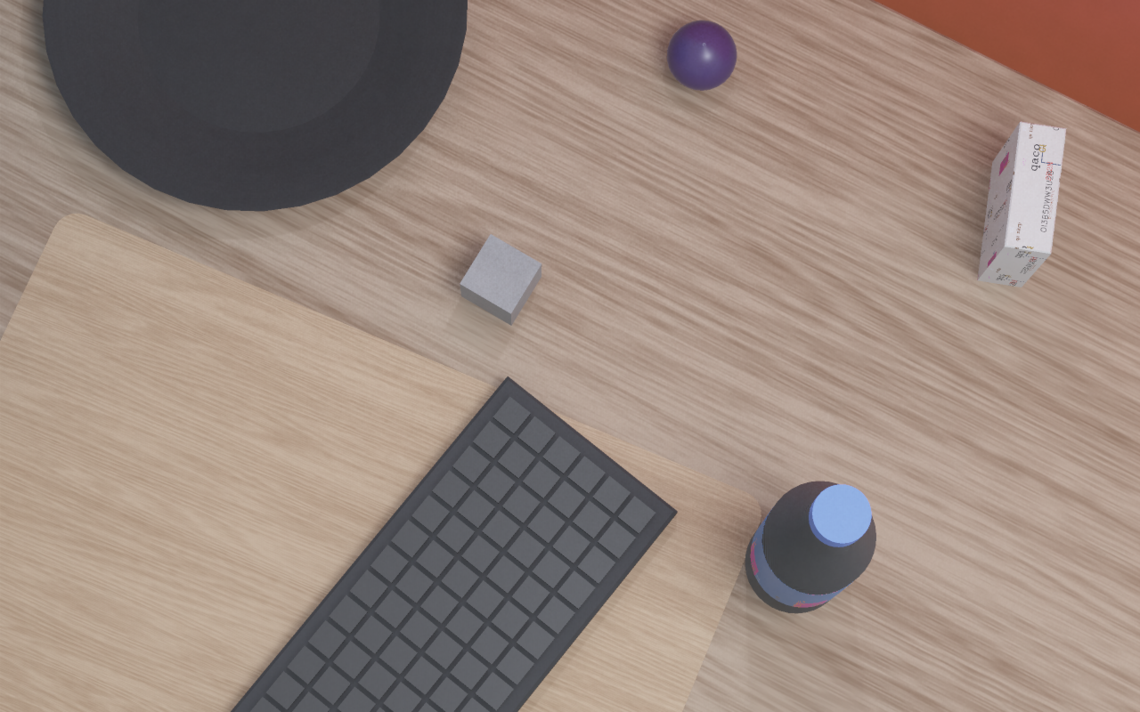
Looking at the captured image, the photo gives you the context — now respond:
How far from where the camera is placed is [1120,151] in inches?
61.36

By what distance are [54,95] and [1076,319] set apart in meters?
0.640

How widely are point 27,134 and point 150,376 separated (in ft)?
0.560

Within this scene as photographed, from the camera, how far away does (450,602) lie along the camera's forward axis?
1482mm

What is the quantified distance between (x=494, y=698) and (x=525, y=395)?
0.592 ft

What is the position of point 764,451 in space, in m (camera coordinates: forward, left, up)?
(1.520, -0.117, -0.058)

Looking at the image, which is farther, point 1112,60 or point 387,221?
point 1112,60

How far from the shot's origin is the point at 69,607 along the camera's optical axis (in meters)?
1.495

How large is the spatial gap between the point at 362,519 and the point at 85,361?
7.61 inches

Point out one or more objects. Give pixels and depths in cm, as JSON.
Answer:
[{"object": "box", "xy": [1021, 205], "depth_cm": 145.7}, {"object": "ball", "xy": [702, 55], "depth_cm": 152.2}]

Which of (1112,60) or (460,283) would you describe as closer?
(460,283)

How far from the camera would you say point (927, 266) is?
1543 mm

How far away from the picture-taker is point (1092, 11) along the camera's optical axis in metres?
1.600

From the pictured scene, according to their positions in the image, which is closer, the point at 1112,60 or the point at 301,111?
the point at 301,111

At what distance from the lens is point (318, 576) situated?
1501 mm

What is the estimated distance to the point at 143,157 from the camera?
152.9 cm

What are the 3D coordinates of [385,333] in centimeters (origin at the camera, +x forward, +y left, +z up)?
(153.0, 11.2, 1.4)

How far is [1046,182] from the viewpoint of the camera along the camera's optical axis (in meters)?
1.460
